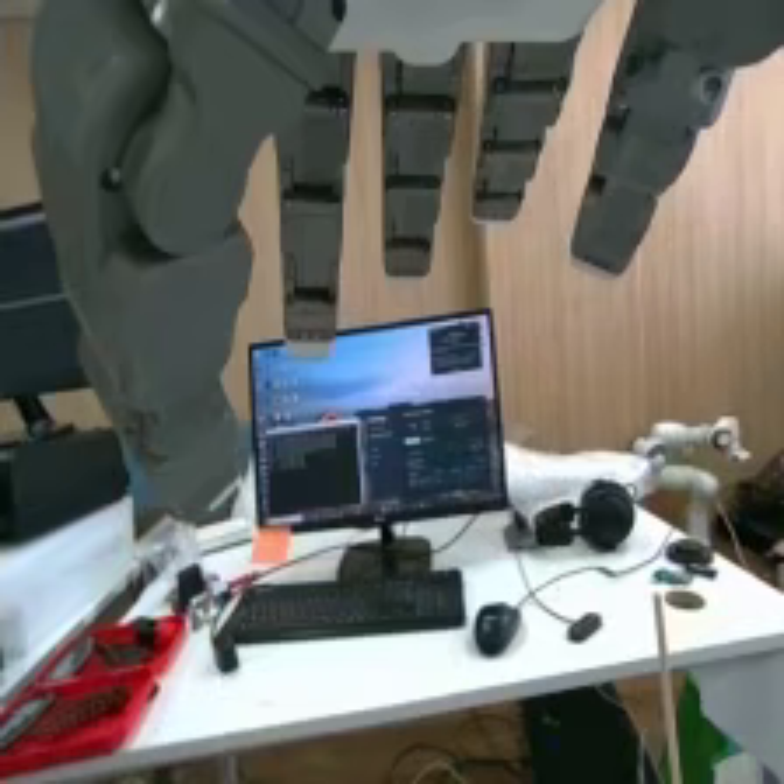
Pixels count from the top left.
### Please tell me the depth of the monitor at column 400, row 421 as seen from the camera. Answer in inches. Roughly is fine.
41 inches, roughly.

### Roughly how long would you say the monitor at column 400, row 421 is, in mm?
Probably 534 millimetres.

